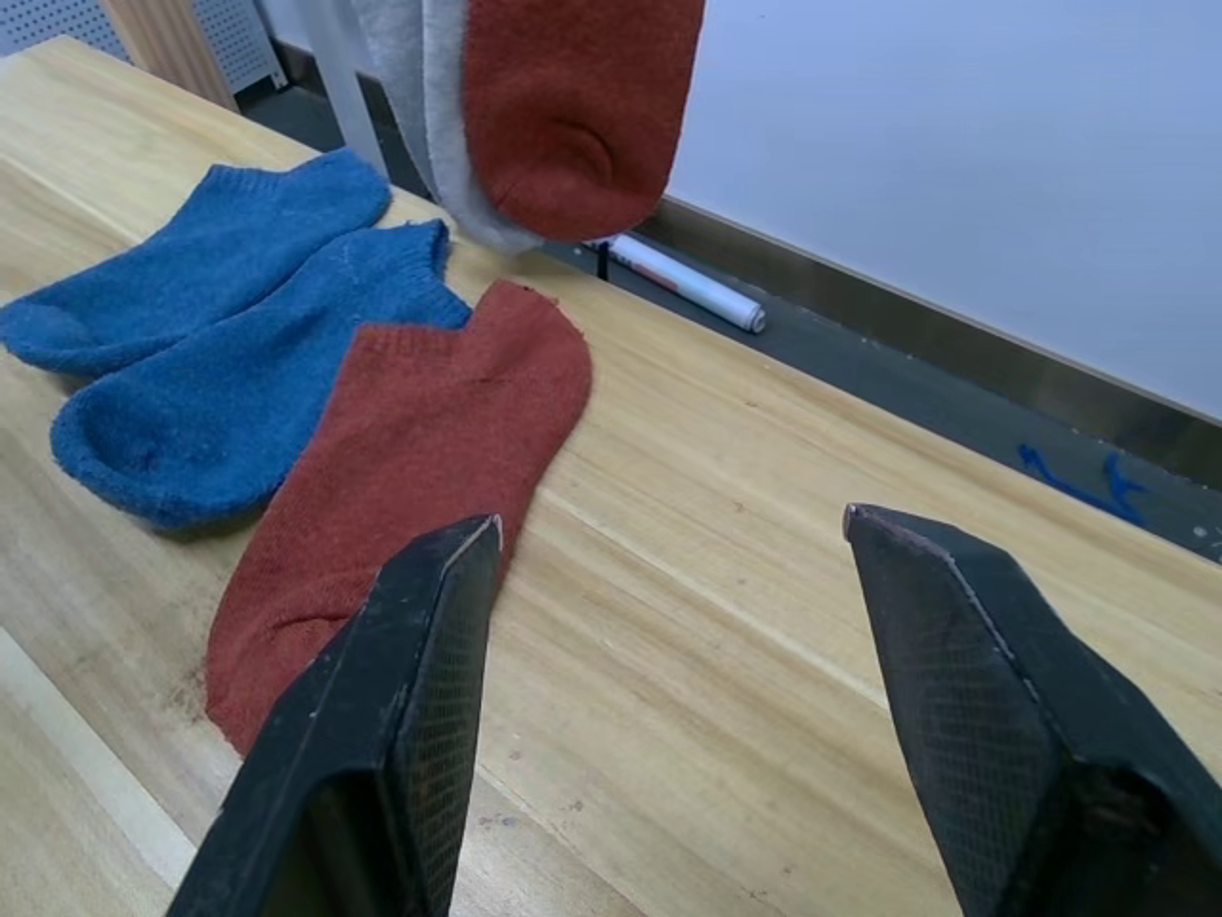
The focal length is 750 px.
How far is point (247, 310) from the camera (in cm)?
30.8
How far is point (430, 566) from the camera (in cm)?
7.8
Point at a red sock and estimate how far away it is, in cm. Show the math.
Location: (575, 85)
Edge pixels: (464, 120), (680, 120)
Span in the image = 680 - 464 = 216 px
True span ≈ 8.0 cm
Distance from the camera = focal length × true span / span in the image = 750 × 8.0 / 216 = 27.8 cm
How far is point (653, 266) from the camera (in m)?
1.328
